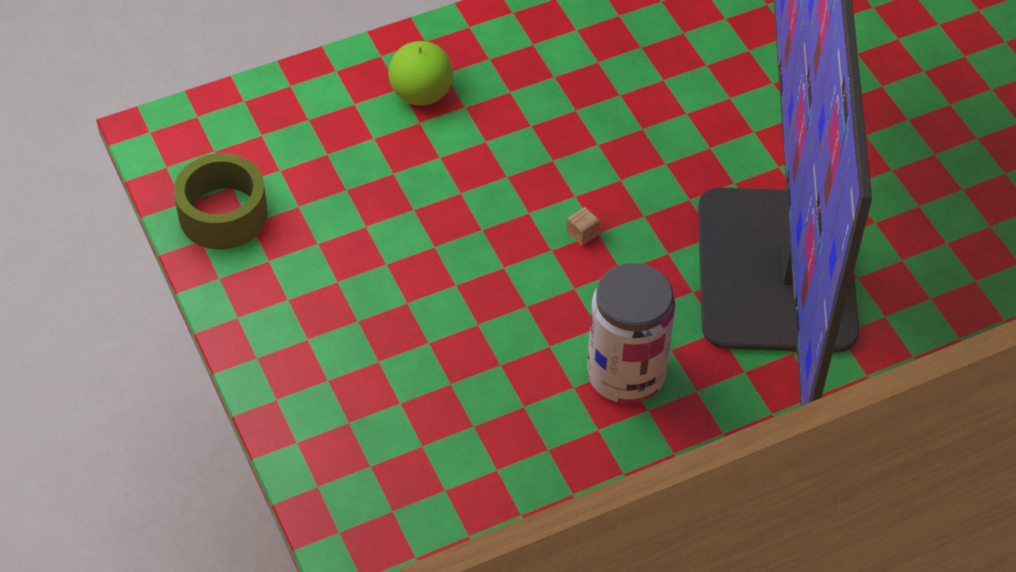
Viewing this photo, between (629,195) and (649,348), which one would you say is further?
(629,195)

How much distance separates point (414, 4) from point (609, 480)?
1428mm

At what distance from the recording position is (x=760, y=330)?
7.009ft

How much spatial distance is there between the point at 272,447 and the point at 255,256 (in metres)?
0.252

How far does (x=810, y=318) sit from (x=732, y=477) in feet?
1.591

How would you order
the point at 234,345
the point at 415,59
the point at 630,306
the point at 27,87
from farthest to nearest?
the point at 27,87
the point at 415,59
the point at 234,345
the point at 630,306

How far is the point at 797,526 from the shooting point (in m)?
1.551

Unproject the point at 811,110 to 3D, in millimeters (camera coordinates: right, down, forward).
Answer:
(296, -171, 1928)

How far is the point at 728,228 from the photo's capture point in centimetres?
221.9

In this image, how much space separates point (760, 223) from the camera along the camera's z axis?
7.298 ft

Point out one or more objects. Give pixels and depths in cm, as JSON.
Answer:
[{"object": "jar", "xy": [631, 332], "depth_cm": 198.6}, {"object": "cube", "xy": [583, 226], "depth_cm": 219.8}]

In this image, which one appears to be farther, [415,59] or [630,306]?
[415,59]

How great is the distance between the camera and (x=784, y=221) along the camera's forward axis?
2227mm

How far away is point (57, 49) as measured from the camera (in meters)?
3.201

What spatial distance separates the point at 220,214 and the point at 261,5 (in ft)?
3.808

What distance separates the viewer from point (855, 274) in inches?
86.45

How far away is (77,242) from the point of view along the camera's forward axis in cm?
296.7

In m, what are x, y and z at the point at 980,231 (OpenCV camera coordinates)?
(0.534, -0.062, 2.234)
